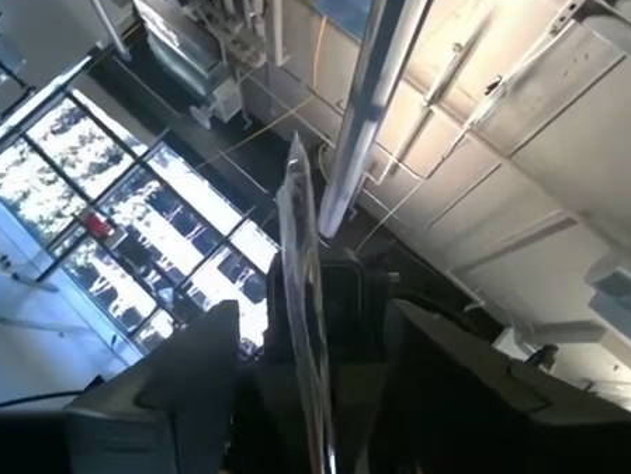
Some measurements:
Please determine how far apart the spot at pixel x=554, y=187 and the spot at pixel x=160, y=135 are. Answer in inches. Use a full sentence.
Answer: A straight line from the spot at pixel x=554, y=187 to the spot at pixel x=160, y=135 would be 144 inches long.
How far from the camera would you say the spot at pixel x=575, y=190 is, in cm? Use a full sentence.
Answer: The estimated depth of the spot at pixel x=575, y=190 from the camera is 293 centimeters.
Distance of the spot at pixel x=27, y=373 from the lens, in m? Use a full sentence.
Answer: The range from the camera to the spot at pixel x=27, y=373 is 2.75 meters.
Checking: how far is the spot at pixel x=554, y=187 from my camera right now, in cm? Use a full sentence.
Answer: The spot at pixel x=554, y=187 appears at a camera distance of 303 centimeters.
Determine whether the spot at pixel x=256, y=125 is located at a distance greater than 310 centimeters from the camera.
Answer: yes
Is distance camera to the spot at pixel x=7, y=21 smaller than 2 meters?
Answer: no
